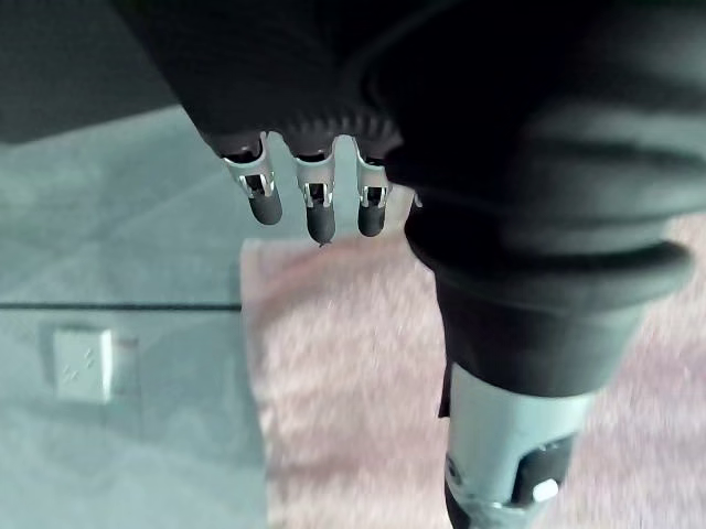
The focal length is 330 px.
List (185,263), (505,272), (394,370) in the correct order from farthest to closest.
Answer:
1. (185,263)
2. (394,370)
3. (505,272)

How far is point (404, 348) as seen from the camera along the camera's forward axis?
28.2 centimetres

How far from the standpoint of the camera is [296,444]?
32.1cm

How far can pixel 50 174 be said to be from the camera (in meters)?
0.41

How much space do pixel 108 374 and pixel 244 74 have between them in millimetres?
450

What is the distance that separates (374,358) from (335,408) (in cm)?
6.2

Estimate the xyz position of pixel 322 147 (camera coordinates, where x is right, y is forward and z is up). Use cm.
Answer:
(-1.3, 10.5, 4.2)

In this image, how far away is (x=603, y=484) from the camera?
0.801ft

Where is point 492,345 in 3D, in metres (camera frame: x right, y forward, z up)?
(0.028, 0.071, -0.015)

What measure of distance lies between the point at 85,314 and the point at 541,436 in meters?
0.50

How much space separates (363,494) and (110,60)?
43.9 cm

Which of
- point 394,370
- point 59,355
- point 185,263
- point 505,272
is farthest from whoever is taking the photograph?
point 59,355

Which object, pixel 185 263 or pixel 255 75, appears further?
pixel 185 263

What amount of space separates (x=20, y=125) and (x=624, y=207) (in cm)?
58.7

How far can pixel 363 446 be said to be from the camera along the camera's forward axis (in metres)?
0.30

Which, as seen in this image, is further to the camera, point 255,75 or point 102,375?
point 102,375

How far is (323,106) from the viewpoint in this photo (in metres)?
0.08

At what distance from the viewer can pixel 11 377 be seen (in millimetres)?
450

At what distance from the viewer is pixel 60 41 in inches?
9.84

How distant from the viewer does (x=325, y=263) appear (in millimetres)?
297

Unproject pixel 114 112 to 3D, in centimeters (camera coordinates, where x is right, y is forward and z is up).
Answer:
(-27.4, 36.3, 18.3)

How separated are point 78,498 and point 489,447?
1.874ft

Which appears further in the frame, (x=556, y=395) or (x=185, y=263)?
(x=185, y=263)
